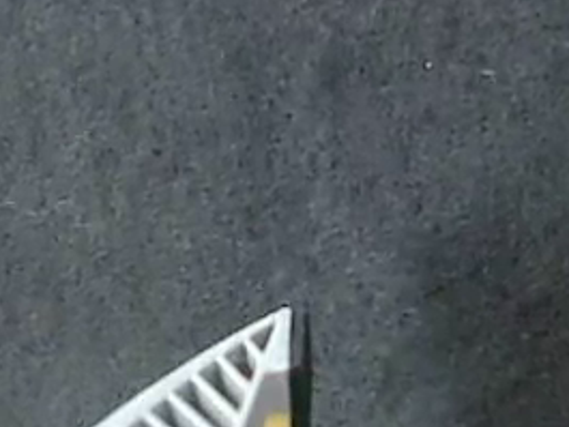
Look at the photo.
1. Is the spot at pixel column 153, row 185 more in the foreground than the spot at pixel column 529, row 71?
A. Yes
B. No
B.
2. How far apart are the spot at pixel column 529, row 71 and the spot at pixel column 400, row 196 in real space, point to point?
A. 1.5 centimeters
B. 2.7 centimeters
B.
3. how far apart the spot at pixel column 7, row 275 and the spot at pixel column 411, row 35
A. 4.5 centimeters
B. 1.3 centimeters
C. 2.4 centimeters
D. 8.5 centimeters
D.
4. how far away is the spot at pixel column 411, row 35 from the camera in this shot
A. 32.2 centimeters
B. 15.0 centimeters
B.
